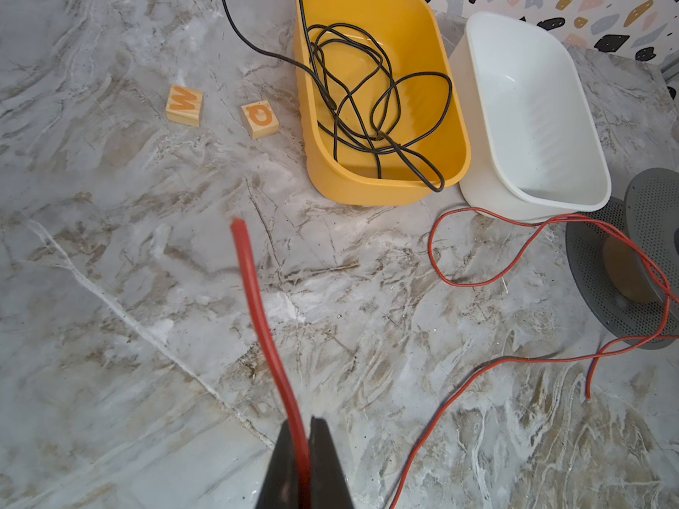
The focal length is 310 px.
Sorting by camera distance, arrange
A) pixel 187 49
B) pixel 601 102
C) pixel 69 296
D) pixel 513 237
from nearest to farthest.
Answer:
pixel 69 296
pixel 187 49
pixel 513 237
pixel 601 102

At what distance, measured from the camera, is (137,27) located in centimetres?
31.0

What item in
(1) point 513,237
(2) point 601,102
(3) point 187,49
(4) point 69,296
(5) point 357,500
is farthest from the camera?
(2) point 601,102

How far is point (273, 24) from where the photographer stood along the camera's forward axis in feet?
1.23

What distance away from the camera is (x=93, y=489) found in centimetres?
19.6

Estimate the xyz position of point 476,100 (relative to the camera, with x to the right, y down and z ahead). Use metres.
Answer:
(0.145, -0.154, 0.356)

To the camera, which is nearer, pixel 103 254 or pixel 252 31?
pixel 103 254

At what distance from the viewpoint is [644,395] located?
1.305 feet

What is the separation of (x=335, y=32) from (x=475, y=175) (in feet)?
0.77

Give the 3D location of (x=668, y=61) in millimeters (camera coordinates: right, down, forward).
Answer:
(628, -348, 684)

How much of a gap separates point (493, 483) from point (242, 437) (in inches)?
9.30

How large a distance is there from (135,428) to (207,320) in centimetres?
8.7

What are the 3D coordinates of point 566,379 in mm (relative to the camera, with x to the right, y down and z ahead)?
(246, 129, 366)

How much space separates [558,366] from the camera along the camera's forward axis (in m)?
0.37

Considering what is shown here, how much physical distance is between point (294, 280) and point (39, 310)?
199 mm

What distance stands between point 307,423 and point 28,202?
28.5 centimetres

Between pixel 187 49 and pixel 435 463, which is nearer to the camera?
pixel 435 463

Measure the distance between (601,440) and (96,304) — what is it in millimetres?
510

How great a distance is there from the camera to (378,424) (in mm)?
278

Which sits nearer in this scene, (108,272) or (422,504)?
(108,272)

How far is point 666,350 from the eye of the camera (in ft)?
1.43

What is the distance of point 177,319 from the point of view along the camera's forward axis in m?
0.24

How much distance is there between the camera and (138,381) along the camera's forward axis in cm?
22.3
